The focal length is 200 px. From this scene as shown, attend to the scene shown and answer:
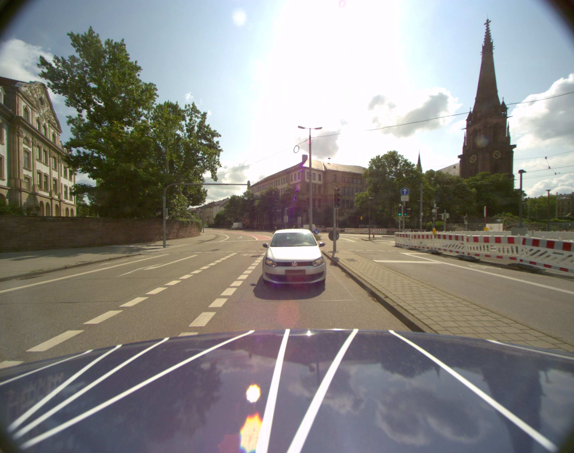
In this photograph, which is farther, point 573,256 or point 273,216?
point 273,216

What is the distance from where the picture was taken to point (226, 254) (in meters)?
12.4

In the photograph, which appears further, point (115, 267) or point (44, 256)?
point (44, 256)

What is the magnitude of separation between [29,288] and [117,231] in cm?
1321

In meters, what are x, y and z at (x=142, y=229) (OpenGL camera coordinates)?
(-14.05, -0.07, -19.46)

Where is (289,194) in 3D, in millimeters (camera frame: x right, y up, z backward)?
(428, 9190, -54583)

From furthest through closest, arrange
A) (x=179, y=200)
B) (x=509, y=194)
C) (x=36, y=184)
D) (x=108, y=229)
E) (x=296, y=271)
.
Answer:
1. (x=509, y=194)
2. (x=36, y=184)
3. (x=179, y=200)
4. (x=108, y=229)
5. (x=296, y=271)

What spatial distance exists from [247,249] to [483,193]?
78.6 m

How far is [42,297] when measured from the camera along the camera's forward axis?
5.19 metres

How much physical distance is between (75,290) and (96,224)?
13756 millimetres

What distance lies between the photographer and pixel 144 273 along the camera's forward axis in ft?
25.1

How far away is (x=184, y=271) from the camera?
788 centimetres

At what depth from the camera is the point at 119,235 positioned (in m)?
17.5

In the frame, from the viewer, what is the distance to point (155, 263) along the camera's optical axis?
386 inches

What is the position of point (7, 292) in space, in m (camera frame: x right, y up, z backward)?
(-7.93, -1.81, -5.69)

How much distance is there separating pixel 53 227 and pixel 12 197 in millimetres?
22382

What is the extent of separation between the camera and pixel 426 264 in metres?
8.53

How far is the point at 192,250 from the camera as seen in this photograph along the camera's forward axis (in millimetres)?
15111

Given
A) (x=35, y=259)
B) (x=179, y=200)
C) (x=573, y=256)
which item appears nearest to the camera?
(x=573, y=256)

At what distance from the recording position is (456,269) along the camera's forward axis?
7596 millimetres

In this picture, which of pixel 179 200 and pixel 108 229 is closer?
pixel 108 229

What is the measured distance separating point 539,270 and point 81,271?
16932mm

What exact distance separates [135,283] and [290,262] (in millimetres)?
5105
